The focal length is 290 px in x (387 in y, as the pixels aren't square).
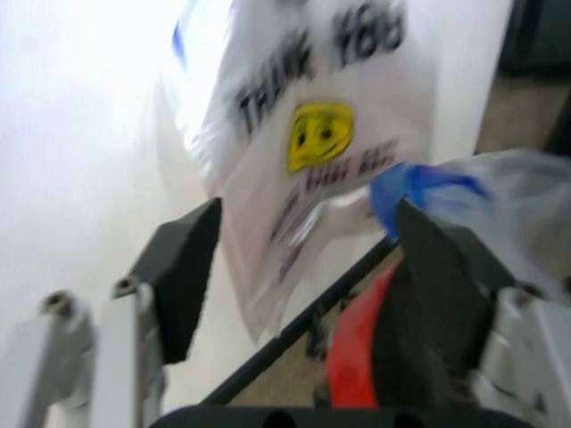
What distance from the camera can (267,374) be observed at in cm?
59.8

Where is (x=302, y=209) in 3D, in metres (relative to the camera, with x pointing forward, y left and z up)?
(0.440, -0.030, 0.006)

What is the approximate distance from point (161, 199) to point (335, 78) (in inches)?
9.19

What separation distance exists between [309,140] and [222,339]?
29.1 cm

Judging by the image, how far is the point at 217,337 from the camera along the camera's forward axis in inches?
19.12

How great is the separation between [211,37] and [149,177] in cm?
13.5

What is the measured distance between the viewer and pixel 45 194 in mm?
268

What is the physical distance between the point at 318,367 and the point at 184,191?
40.0 centimetres

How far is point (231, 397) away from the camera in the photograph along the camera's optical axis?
573mm

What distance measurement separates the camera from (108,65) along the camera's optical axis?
0.25 meters

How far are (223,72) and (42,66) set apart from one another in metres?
0.14

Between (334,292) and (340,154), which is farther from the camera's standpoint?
(334,292)

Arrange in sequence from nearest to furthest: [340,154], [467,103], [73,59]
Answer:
[73,59], [340,154], [467,103]

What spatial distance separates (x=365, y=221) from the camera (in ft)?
1.60

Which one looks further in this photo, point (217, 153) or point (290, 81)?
point (290, 81)

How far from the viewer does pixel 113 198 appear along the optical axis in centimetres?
30.3

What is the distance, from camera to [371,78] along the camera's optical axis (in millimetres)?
361

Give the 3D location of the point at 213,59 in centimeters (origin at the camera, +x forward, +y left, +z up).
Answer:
(25.2, 6.1, 10.3)

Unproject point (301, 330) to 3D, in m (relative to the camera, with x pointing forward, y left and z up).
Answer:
(0.618, -0.039, -0.184)

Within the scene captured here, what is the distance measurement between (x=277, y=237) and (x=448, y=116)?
17.55 inches

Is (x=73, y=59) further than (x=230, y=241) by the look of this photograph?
No

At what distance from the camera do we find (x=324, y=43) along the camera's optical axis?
331 mm

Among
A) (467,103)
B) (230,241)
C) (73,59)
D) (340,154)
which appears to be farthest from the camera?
(467,103)
